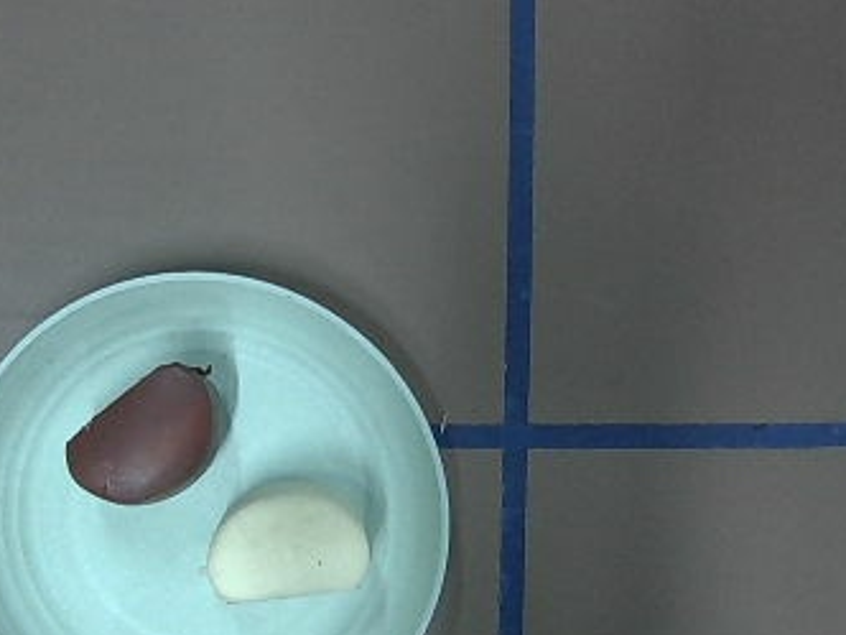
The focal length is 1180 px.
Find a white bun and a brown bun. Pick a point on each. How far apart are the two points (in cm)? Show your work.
White bun: pixel (289, 547), depth ≈ 45.1 cm
Brown bun: pixel (149, 439), depth ≈ 44.7 cm
Gap in the image plane ≈ 6.7 cm
Depth gap = 45.1 − 44.7 = 0.4 cm
Total distance = √(gap in the image plane² + depth gap²) = √(6.7² + 0.4²) = 6.7 cm
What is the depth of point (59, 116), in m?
0.477
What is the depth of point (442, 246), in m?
0.479
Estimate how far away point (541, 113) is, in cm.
47.3
